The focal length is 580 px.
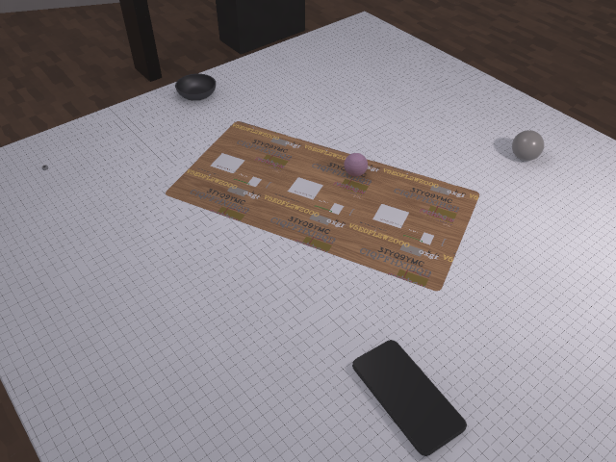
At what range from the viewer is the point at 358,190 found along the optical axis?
3.378 ft

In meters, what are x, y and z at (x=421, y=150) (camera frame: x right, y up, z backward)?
(0.218, 0.155, -1.112)

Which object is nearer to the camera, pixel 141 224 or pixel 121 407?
pixel 121 407

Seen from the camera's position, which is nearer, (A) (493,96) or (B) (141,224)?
(B) (141,224)

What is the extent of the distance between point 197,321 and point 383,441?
306 millimetres

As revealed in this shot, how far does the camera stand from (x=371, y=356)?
779mm

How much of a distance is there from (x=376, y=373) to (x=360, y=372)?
2.2 centimetres

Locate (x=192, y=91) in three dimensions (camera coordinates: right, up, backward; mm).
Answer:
(-250, 300, -1245)

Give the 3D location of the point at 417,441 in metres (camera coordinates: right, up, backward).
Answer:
(0.132, -0.254, -0.697)

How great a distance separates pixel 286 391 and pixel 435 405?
0.191 metres

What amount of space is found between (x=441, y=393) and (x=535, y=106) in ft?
2.431

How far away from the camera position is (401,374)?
76.0 centimetres

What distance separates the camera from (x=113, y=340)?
805 mm

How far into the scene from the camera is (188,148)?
3.647 feet

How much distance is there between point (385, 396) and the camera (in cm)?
73.9

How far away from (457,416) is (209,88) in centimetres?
85.6

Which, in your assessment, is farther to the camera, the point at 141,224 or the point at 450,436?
the point at 141,224

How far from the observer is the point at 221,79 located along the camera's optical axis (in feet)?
4.230

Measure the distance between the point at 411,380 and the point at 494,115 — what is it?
671 millimetres

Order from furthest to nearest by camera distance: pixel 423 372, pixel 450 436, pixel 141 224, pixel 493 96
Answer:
pixel 493 96 > pixel 141 224 > pixel 423 372 > pixel 450 436

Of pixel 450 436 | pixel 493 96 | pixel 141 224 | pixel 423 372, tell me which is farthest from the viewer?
pixel 493 96

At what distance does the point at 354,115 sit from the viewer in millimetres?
1192

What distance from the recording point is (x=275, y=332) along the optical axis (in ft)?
2.676
